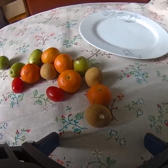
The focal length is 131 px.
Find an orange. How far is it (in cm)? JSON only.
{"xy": [99, 94], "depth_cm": 15.5}
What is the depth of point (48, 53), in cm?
18.4
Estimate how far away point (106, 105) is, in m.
0.163
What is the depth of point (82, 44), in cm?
23.4
